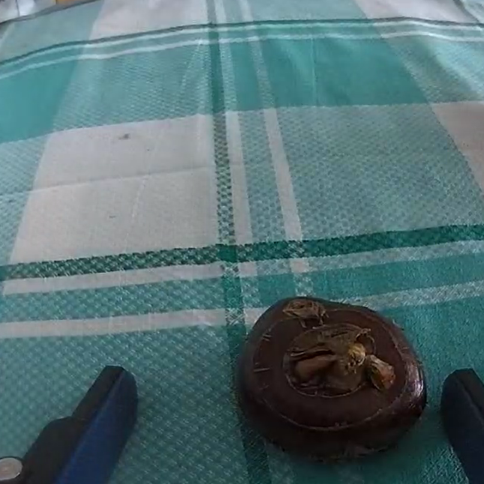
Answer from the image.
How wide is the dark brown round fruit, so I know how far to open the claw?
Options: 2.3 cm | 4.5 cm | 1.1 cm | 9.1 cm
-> 4.5 cm
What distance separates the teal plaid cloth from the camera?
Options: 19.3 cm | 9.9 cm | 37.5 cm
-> 19.3 cm
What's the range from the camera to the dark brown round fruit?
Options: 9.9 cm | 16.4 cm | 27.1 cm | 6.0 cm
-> 9.9 cm
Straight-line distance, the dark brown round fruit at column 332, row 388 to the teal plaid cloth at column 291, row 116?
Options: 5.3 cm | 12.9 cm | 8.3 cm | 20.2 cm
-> 12.9 cm
